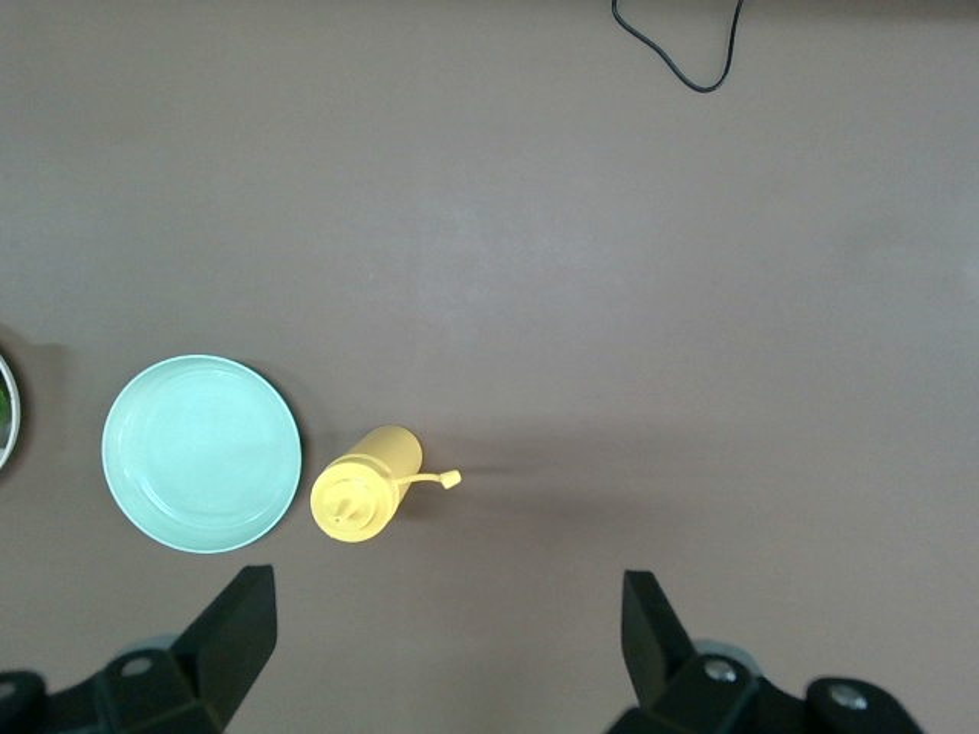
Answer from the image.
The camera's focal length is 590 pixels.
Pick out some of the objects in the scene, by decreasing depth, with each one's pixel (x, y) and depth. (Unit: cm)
- light turquoise plate: [201, 453]; 59.7 cm
- white bowl: [9, 428]; 58.5 cm
- yellow squeeze bottle: [358, 494]; 43.2 cm

